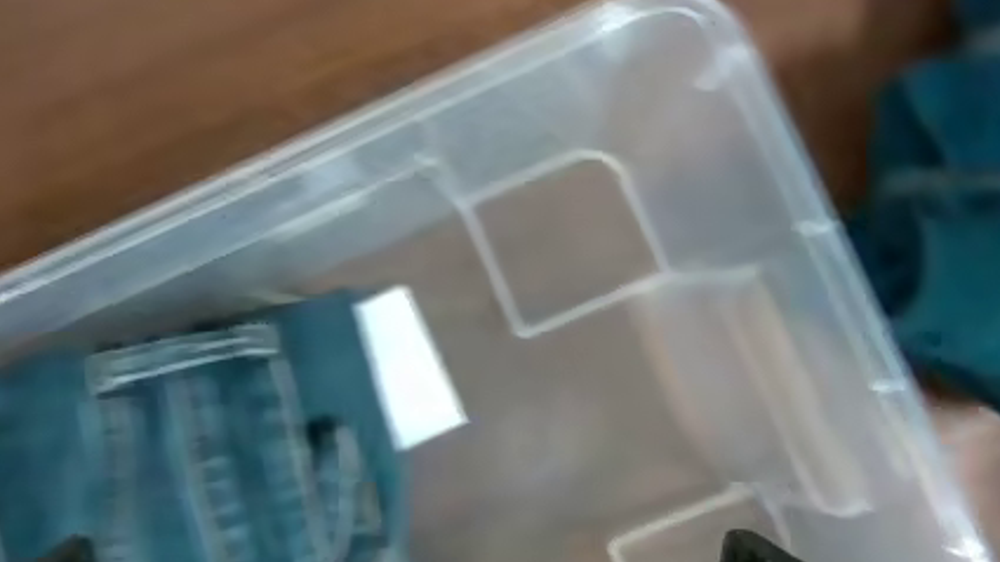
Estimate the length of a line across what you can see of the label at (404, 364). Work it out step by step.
True span: about 7.3 cm
Edges: (376, 294), (433, 436)
Apparent span = sqrt((433 - 376)^2 + (436 - 294)^2) = 153 px
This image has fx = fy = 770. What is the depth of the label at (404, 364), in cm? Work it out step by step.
Distance = focal length * true span / apparent span = 770 * 7.3 / 153 = 36.7 cm
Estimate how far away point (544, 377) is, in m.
0.36
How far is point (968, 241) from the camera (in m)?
0.28
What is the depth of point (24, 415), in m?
0.26
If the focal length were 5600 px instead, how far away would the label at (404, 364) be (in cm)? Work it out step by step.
Distance = focal length * true span / apparent span = 5600 * 7.3 / 153 = 267.2 cm
